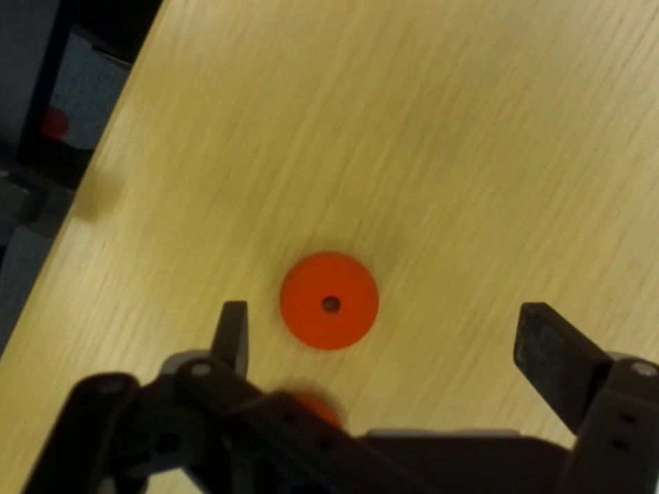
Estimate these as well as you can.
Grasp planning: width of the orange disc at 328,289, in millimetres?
37 millimetres
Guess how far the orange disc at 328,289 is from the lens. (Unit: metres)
0.187 metres
